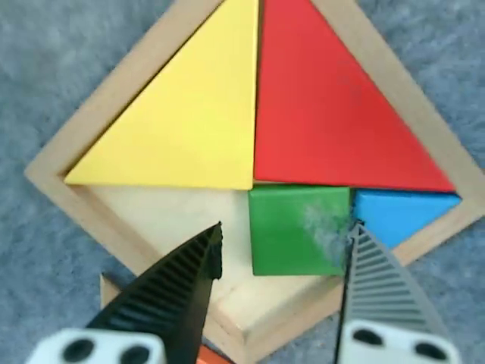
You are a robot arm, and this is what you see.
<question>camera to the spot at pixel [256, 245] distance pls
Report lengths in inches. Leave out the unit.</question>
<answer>5.0</answer>
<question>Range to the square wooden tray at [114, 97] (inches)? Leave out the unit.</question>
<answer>4.4</answer>
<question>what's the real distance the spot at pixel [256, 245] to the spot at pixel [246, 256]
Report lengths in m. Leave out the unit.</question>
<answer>0.013</answer>
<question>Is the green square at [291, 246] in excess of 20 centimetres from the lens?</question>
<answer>no</answer>
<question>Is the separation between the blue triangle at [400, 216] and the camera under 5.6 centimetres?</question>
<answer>no</answer>
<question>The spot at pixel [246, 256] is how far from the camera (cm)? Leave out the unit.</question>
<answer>13.7</answer>
